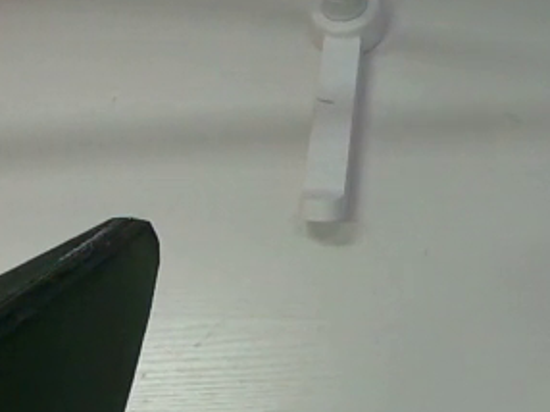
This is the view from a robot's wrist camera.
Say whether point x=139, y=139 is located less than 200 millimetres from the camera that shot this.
no

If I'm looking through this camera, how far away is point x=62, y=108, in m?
0.598 metres

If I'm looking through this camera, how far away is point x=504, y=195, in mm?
499 millimetres

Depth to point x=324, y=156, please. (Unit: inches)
20.3 inches

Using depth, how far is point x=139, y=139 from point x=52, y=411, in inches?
18.5 inches

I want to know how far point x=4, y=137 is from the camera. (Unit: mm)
592 millimetres

